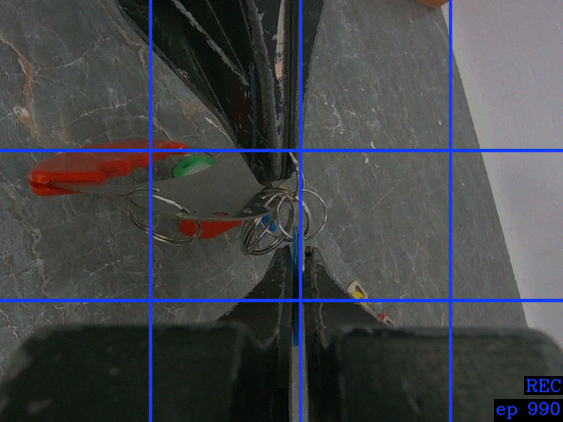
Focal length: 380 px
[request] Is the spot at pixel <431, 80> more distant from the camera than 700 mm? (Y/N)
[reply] N
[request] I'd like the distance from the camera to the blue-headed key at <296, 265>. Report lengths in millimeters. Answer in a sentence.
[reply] The z-distance from the camera to the blue-headed key at <296, 265> is 123 mm.
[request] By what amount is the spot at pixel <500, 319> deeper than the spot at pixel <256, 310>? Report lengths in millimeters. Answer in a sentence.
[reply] The depth of the spot at pixel <500, 319> minus the depth of the spot at pixel <256, 310> comes out to 454 mm.
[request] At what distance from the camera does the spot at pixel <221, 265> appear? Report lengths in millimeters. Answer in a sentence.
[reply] The spot at pixel <221, 265> appears at a camera distance of 244 mm.
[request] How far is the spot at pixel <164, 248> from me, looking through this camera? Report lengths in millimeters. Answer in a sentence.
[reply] The spot at pixel <164, 248> has a depth from the camera of 221 mm.
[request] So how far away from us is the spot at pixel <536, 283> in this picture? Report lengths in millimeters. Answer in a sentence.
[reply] From where the picture was taken, the spot at pixel <536, 283> is about 627 mm away.
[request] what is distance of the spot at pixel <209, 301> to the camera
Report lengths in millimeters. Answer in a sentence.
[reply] The spot at pixel <209, 301> appears at a camera distance of 233 mm.
